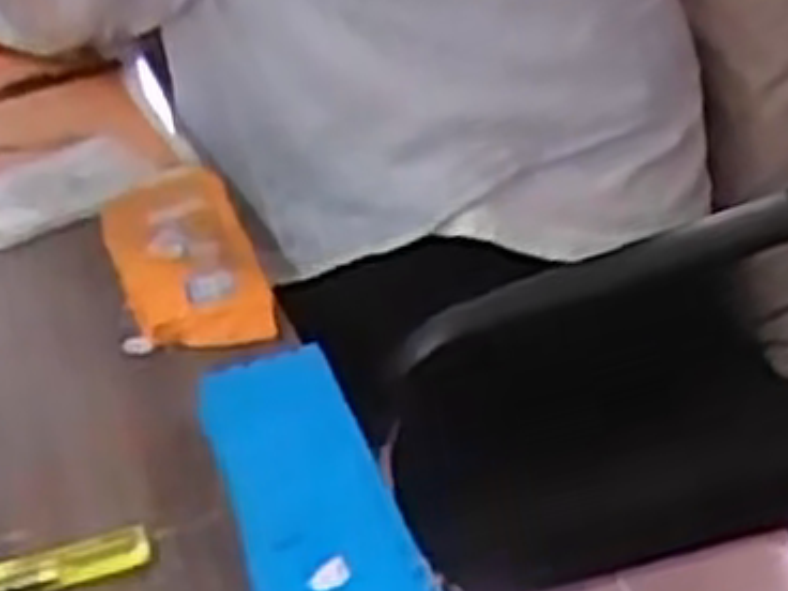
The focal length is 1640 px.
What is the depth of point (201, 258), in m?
0.86
